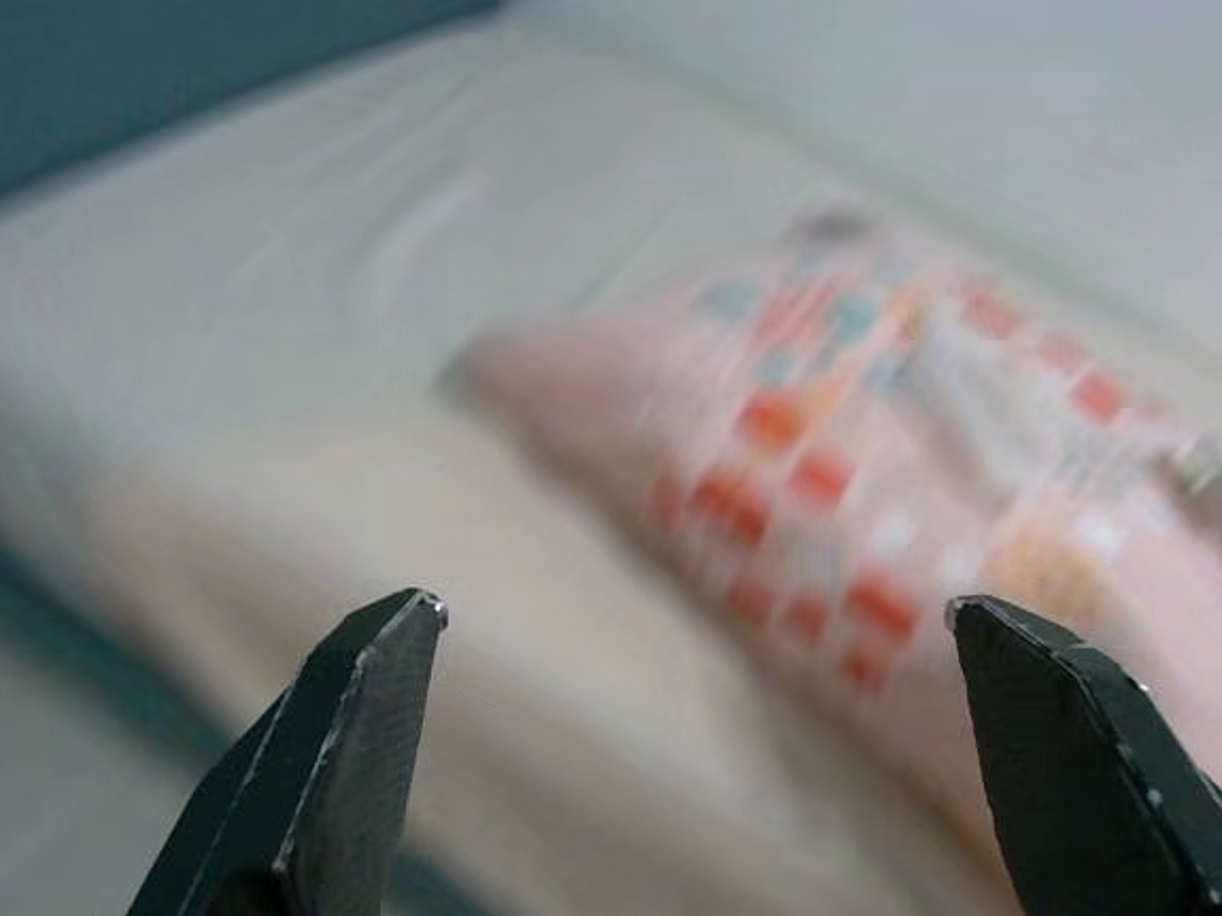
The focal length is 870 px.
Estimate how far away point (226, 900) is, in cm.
6.4
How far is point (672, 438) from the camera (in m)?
0.500
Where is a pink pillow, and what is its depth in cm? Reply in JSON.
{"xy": [851, 440], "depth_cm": 46.5}
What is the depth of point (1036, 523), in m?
0.436
